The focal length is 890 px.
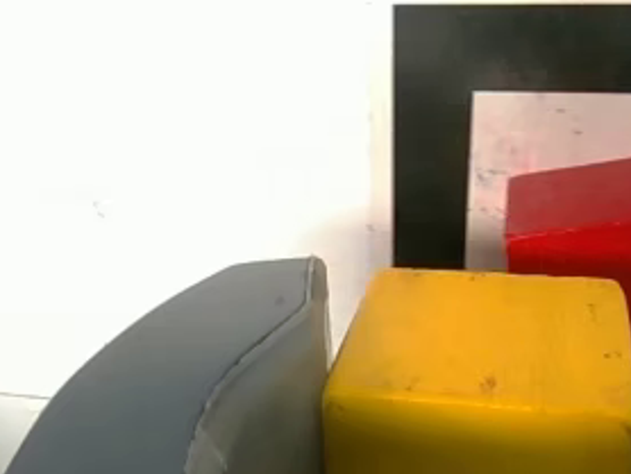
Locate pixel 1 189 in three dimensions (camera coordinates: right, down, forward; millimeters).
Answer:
(-83, -12, 239)

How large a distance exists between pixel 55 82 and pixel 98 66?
0.013 m

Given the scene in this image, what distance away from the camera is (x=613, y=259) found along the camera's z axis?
0.168m

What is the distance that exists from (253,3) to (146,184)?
2.10 inches

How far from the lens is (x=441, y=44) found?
20.1 cm

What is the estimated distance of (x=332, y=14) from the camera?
0.204 metres

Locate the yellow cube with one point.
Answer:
(484, 454)

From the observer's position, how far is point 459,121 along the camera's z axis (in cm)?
20.6

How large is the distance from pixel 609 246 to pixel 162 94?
4.40 inches

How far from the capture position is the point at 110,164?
22.9cm

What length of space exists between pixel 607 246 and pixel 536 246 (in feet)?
0.043

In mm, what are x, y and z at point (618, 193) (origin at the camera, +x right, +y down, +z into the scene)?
(61, -8, 181)

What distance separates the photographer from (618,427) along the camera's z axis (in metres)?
0.105

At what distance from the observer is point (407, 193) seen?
0.215m

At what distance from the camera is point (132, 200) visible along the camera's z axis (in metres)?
0.232
